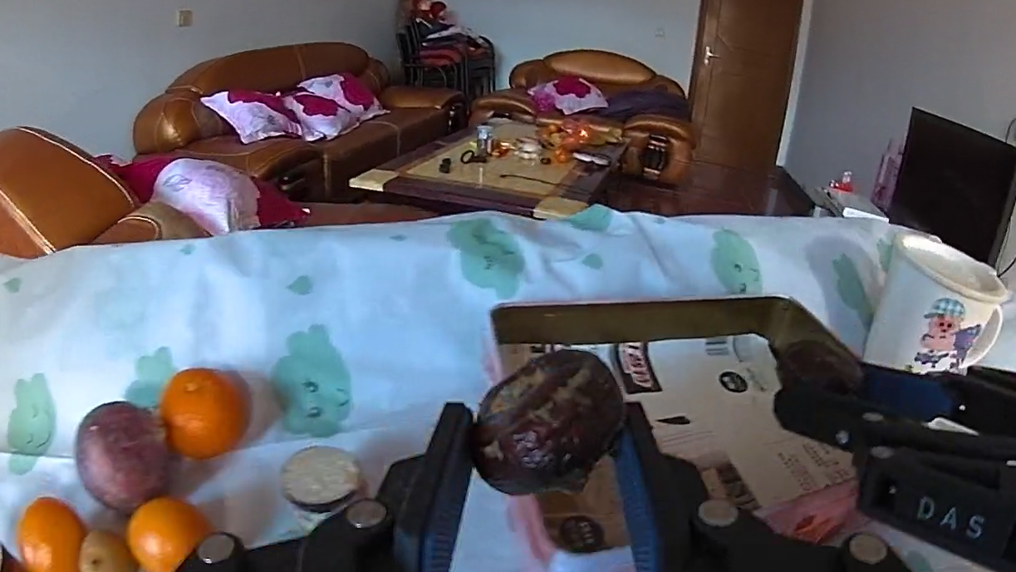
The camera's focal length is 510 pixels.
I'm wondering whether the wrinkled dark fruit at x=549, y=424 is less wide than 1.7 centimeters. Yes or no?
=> no
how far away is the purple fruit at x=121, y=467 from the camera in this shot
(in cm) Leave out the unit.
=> 15
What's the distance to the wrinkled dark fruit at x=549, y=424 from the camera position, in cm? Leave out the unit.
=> 10
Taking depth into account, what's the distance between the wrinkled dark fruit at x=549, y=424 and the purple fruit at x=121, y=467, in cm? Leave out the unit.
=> 19
